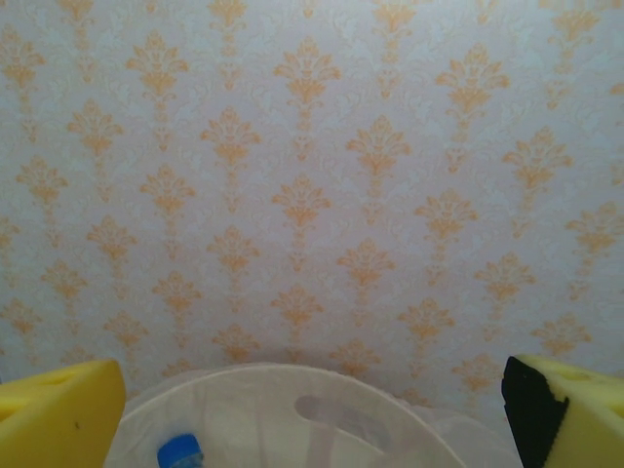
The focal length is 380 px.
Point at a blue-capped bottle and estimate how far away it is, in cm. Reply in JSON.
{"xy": [179, 452], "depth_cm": 29.1}
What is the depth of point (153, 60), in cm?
35.5
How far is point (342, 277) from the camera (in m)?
0.414
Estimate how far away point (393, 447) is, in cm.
29.5
